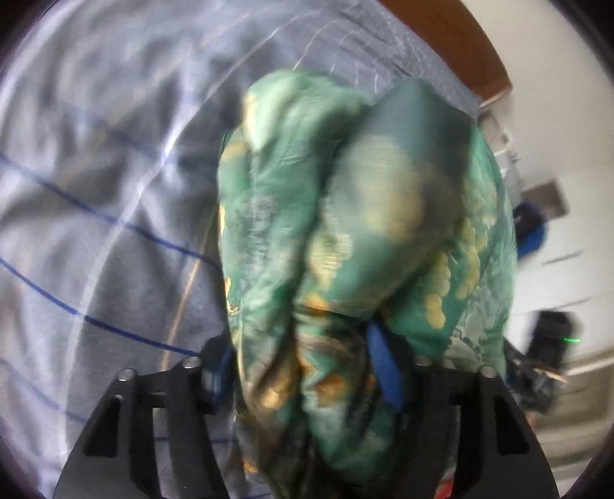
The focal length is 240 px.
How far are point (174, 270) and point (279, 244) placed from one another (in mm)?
56

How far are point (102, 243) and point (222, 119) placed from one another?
102mm

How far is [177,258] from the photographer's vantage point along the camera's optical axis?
98 mm

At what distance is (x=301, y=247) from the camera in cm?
7.7

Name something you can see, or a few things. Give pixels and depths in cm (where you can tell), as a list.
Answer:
- blue-striped grey bedsheet (96, 192)
- bunched green garment (345, 230): 7.1 cm
- floor (560, 281)
- wooden headboard (453, 42)

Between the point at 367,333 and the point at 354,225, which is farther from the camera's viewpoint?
the point at 367,333

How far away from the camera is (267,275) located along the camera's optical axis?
7.8 centimetres

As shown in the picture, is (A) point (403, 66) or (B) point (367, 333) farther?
(A) point (403, 66)

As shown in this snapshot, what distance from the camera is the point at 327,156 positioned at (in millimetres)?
76

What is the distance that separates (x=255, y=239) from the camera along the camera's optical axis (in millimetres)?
80

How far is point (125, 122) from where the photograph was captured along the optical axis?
0.292 ft

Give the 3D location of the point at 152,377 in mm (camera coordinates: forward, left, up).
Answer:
(65, 56, -45)

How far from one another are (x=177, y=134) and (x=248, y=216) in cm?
8.0

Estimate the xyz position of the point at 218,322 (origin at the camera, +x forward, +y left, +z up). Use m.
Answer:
(0.104, 0.041, -0.032)

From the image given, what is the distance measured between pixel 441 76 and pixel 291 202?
4.756 feet

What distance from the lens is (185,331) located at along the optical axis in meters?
0.093

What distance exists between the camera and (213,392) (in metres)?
0.063

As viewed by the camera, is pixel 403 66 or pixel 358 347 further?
pixel 403 66
